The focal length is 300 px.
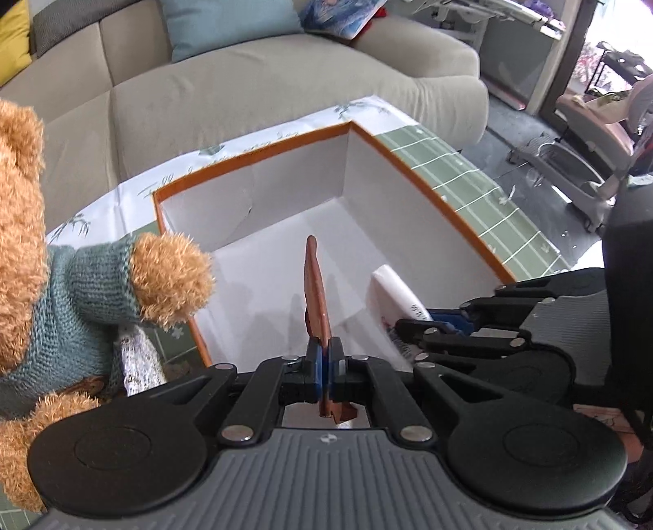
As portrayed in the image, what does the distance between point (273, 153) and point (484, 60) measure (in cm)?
212.2

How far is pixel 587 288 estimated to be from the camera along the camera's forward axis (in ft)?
0.385

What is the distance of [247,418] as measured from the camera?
0.065m

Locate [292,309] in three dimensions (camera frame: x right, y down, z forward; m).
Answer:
(-0.035, 0.035, 0.296)

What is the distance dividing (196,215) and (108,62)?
919mm

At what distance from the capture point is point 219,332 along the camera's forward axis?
278 millimetres

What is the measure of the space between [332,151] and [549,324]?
0.263 meters

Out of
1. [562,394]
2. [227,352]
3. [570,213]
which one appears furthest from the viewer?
[570,213]

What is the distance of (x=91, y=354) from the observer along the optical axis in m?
0.106

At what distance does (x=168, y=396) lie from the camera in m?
0.074

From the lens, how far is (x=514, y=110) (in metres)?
1.434

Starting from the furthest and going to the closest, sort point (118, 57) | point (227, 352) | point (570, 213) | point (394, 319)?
point (570, 213) > point (118, 57) > point (227, 352) > point (394, 319)

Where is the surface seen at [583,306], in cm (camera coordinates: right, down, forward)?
(12.1, 1.5, 10.7)

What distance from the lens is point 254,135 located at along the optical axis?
1.508ft

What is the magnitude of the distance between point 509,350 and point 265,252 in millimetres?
267

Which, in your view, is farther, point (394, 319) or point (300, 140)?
point (300, 140)

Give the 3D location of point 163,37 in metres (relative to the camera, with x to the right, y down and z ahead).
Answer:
(-0.525, -0.754, 0.640)

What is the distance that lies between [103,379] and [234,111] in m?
0.526

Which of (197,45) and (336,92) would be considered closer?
(336,92)

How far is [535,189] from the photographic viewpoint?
1026mm

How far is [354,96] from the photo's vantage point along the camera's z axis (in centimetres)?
55.4

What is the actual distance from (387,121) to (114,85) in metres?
0.888

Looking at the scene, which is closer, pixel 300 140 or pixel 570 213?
pixel 300 140
